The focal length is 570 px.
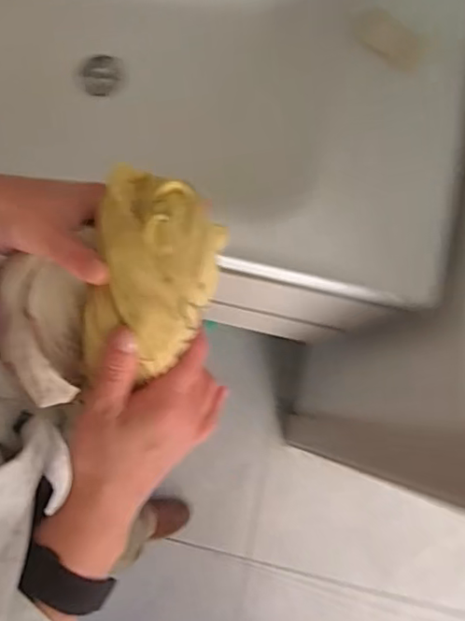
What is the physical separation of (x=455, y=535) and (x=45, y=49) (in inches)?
50.87

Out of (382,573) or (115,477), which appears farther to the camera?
(382,573)

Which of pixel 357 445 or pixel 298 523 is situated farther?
pixel 298 523

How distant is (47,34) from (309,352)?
87.9 centimetres

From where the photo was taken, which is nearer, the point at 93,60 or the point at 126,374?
the point at 126,374

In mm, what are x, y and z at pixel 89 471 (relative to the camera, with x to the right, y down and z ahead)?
(-88, 96, 339)

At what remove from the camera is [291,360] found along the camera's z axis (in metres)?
1.41

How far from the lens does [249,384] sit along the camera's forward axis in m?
1.43

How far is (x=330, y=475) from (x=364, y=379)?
1.699 feet

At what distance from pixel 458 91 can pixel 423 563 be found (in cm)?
107.9

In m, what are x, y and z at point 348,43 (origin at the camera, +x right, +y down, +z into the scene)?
(0.130, -0.314, 0.686)

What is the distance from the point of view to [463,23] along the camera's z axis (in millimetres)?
675

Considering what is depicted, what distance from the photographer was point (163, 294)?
13.08 inches

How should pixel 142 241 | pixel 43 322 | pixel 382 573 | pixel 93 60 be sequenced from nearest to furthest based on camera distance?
pixel 142 241, pixel 43 322, pixel 93 60, pixel 382 573

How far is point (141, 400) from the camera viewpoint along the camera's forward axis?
35.2 cm

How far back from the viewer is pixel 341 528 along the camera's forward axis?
53.88 inches

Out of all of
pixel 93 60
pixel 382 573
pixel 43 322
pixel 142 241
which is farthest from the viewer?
pixel 382 573

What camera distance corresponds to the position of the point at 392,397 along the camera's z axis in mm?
832

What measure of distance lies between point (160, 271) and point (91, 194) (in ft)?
0.28

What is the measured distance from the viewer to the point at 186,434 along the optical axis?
1.237ft

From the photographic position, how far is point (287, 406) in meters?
1.40

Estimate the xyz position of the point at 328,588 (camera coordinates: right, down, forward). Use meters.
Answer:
(0.200, 0.622, 1.365)

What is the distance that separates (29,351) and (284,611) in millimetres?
1139
